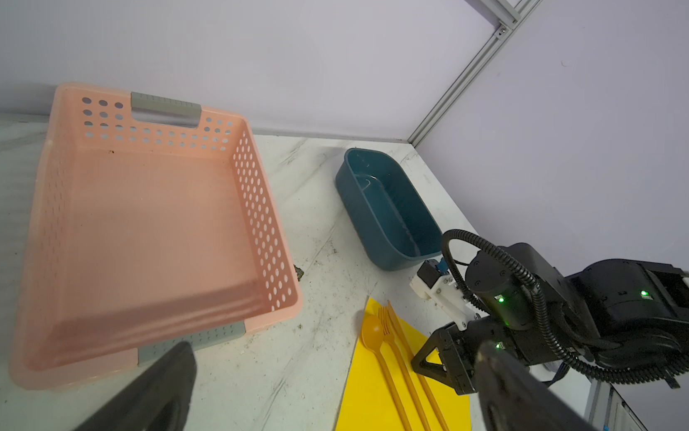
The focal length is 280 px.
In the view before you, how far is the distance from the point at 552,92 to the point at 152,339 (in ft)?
2.964

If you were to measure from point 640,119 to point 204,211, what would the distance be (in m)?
0.860

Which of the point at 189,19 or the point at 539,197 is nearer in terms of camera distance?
the point at 189,19

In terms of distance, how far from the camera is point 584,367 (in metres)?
0.263

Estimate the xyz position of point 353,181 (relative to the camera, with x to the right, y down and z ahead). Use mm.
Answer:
(15, -60, 510)

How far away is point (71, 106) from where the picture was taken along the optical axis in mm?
306

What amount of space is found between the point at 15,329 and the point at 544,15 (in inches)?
39.98

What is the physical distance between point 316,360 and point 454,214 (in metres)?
0.572

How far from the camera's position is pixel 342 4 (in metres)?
0.456

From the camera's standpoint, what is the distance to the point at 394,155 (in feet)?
2.621

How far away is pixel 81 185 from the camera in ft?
1.059

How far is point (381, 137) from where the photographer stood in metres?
0.859

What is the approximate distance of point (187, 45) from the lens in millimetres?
387

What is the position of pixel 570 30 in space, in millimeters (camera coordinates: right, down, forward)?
(532, -408, 647)

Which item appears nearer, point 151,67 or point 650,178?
point 151,67

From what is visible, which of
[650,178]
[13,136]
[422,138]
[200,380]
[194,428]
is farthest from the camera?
[422,138]

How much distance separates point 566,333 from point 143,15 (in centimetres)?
57.3

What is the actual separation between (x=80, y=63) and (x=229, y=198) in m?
0.242

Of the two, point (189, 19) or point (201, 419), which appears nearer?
point (201, 419)

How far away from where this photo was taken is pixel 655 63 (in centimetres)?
56.6

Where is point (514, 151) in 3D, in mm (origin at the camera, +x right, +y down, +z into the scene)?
(456, -164, 755)

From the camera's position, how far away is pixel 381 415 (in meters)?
0.365

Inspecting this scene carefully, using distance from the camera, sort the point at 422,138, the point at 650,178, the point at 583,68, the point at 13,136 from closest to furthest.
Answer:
the point at 13,136 < the point at 650,178 < the point at 583,68 < the point at 422,138
